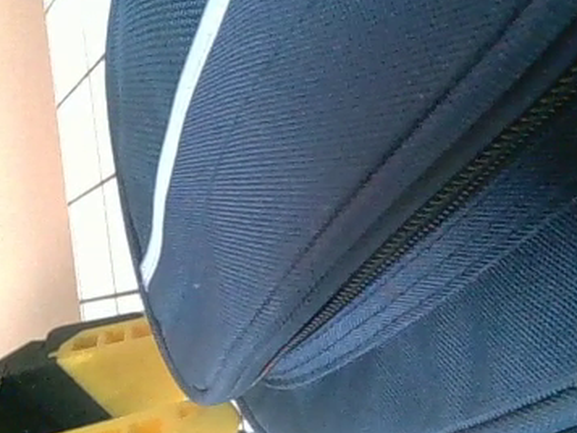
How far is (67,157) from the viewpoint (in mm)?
662

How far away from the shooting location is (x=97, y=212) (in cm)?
59.4

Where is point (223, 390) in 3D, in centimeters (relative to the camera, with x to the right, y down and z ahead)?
(-1.7, 4.6, 17.0)

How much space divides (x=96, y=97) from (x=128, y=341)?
1.217 feet

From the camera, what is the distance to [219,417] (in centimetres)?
21.7

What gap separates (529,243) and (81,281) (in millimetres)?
594

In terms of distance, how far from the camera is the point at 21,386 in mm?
249

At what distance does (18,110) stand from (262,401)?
0.62 metres

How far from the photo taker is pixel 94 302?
0.62 m

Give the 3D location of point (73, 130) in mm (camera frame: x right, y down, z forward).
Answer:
(-205, -82, 636)

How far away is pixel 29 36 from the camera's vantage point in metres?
0.75

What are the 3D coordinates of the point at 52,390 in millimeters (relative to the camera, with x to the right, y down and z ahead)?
(-92, 68, 253)

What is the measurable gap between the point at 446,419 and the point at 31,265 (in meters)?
0.65

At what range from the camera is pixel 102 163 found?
1.881 feet

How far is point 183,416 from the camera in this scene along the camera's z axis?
8.58 inches

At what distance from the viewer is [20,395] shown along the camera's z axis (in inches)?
9.79
